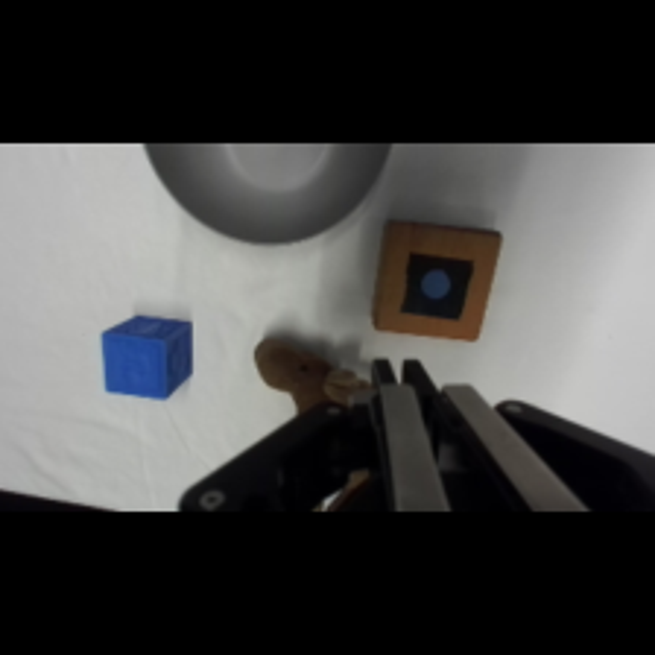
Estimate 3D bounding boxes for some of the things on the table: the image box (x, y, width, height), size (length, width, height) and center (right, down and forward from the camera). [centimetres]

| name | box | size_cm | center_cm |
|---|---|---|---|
| blue cube | [102, 316, 91, 85] | [6.2, 6.1, 5.1] | [-16.2, 2.5, 33.0] |

